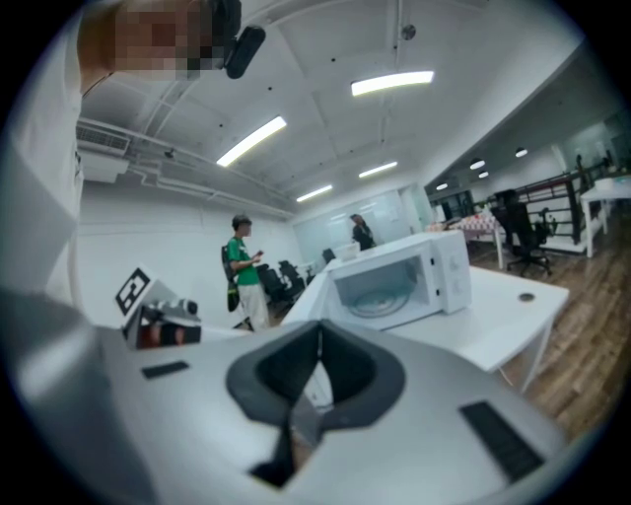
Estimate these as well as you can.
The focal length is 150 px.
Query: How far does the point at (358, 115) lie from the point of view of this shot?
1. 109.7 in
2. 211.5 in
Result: 1.
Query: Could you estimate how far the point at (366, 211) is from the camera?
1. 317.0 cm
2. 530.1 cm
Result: 2.
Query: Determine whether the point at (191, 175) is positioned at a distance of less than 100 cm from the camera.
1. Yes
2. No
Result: 2.
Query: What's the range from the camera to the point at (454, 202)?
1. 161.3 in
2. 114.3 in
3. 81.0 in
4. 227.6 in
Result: 1.
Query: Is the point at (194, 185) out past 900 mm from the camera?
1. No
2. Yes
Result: 2.
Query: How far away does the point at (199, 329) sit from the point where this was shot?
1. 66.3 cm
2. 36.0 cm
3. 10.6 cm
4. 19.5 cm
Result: 3.
